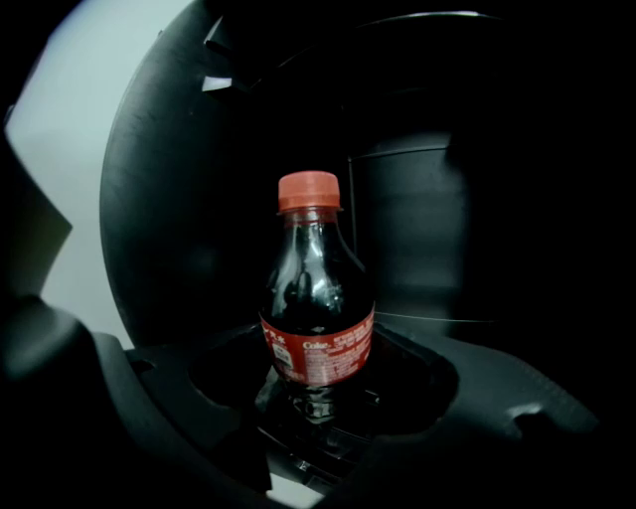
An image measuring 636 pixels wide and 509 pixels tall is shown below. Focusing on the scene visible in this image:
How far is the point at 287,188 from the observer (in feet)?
0.225

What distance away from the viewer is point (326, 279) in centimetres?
6.4

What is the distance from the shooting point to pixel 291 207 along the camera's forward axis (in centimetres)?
6.7

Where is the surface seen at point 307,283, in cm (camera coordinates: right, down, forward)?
(-0.5, 1.3, 6.3)

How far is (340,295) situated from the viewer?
6.3cm

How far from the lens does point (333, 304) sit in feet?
0.199

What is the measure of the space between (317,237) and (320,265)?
0.013m

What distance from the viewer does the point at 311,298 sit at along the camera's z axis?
6.0 centimetres

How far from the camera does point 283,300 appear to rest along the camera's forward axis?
63 mm

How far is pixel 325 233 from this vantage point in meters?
0.070

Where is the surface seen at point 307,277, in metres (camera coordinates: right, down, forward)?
(-0.005, 0.011, 0.064)

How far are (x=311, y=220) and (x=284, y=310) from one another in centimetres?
4.2

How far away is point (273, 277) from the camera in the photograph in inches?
2.78

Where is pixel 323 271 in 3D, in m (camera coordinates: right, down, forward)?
(0.002, 0.009, 0.065)
